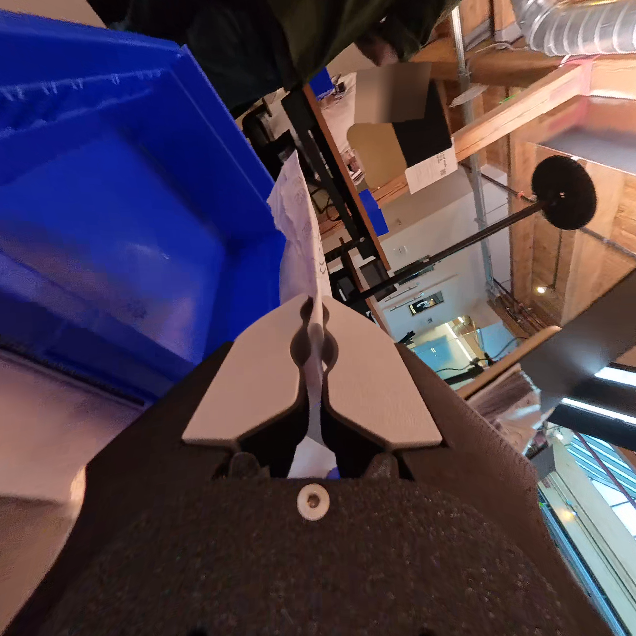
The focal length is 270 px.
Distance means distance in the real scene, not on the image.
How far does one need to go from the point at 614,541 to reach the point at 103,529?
23.815ft

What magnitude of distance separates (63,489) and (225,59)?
928 millimetres

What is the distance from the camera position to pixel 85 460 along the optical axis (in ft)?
0.434

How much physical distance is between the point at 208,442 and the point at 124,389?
0.353 feet

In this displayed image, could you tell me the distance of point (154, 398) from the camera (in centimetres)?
15.1

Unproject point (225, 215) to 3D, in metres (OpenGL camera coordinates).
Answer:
(-0.125, 0.139, -0.360)

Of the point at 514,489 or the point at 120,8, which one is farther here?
the point at 120,8

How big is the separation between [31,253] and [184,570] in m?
0.193

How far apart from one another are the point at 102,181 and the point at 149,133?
0.109 metres

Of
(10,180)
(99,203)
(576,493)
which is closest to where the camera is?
(10,180)

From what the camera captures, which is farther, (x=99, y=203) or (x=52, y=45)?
(x=99, y=203)

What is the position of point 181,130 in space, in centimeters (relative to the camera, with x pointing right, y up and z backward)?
(-14.9, 20.5, -29.1)

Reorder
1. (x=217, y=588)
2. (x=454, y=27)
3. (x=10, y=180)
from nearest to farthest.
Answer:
(x=217, y=588)
(x=10, y=180)
(x=454, y=27)

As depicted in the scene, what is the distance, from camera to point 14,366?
124 mm

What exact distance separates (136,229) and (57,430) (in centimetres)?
16.9

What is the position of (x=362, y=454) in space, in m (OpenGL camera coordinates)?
(0.011, -0.035, -0.068)

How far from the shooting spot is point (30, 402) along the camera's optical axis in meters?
0.124

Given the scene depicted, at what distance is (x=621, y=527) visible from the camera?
4.261 metres

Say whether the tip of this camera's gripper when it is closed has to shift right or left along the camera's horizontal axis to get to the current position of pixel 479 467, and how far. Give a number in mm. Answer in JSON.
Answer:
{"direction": "right", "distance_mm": 37}

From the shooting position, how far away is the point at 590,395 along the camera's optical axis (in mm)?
529

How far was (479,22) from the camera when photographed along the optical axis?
318.5 cm

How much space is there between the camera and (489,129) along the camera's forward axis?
2206 millimetres

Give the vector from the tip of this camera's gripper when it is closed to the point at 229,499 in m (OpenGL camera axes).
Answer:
(-0.015, -0.043, 0.094)

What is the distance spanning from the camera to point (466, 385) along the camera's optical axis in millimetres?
372

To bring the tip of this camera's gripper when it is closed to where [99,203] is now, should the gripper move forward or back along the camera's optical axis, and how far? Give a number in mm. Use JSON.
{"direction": "forward", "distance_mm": 64}

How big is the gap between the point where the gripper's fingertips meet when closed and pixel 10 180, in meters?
0.190

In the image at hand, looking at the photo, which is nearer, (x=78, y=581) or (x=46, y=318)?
(x=78, y=581)
